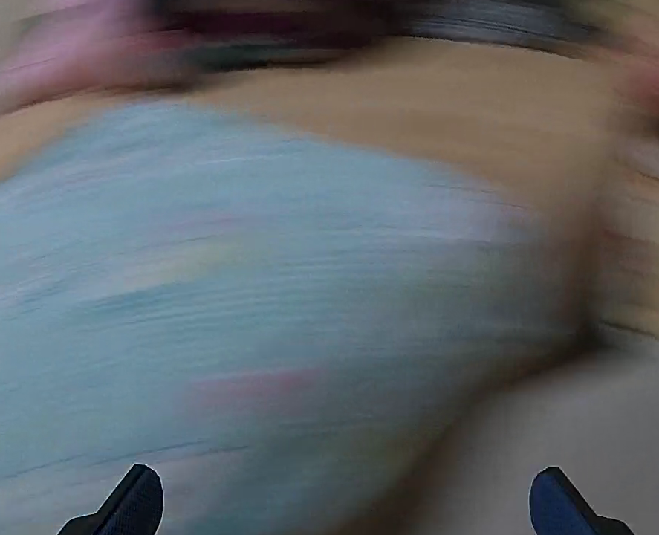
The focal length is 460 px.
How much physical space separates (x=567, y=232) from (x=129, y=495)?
306 mm

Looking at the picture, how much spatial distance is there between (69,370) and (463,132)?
0.36 metres

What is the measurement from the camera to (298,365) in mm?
215

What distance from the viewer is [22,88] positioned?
4.139 ft

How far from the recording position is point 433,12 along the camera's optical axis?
73.1 cm

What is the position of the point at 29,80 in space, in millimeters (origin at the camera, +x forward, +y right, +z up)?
(1236, -1024, 695)

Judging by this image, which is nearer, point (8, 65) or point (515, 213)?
point (515, 213)

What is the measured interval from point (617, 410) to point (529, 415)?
0.05m

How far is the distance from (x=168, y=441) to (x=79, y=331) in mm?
116

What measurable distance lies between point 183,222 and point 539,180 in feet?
0.89

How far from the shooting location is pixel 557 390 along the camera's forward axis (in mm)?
230

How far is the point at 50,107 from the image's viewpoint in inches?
44.50

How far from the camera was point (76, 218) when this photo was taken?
0.40 m

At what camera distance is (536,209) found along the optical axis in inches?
11.74

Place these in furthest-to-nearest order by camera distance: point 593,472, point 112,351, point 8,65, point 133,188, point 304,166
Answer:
1. point 8,65
2. point 133,188
3. point 304,166
4. point 112,351
5. point 593,472

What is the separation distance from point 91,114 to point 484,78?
0.73m

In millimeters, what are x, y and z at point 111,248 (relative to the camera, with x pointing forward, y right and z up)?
(327, -168, 20)

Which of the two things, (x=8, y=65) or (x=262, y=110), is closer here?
(x=262, y=110)

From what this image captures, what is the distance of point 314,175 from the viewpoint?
0.35 meters

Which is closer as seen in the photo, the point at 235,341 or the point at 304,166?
the point at 235,341

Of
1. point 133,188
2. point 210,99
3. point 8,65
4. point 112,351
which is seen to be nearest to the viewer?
point 112,351

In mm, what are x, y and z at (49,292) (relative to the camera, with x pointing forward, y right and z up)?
(297, -210, -10)

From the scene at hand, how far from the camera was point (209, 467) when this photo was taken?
17.4 cm
